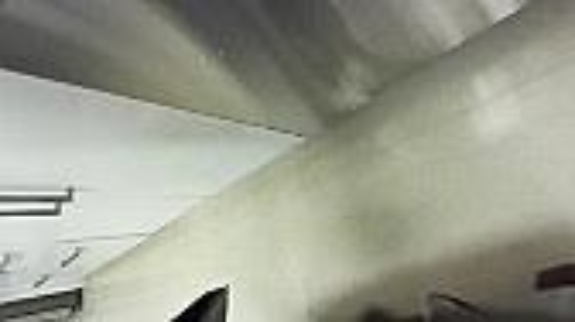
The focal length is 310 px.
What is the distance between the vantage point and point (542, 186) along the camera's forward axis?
0.575m

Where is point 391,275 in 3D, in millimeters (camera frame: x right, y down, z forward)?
(254, 278, 749)

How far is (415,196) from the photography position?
0.729m

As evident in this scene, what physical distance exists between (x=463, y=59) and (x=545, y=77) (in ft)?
0.498

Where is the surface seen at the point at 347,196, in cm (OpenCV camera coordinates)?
(16.6, 9.9, 84.7)

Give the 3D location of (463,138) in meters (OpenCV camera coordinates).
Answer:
(0.384, -0.048, 0.671)

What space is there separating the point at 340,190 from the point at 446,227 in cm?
28.1

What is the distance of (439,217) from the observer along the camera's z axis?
2.268 ft

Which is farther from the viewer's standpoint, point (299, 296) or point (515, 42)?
point (299, 296)

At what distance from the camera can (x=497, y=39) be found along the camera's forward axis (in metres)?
0.633

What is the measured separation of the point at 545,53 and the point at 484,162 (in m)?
0.230

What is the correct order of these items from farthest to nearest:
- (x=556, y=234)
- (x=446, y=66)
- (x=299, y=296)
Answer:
(x=299, y=296) > (x=446, y=66) > (x=556, y=234)

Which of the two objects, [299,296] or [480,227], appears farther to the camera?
[299,296]

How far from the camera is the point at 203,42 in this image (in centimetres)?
37.3

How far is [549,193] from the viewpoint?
22.33 inches

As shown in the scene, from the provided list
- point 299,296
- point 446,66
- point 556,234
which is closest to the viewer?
point 556,234

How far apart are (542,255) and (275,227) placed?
0.681 meters

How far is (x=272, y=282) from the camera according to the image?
3.308ft

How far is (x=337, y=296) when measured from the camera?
840 millimetres

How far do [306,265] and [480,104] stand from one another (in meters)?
0.615

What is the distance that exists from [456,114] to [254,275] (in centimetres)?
79.5

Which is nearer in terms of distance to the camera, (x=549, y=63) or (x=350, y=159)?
(x=549, y=63)

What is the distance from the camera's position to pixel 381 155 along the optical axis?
79.2cm
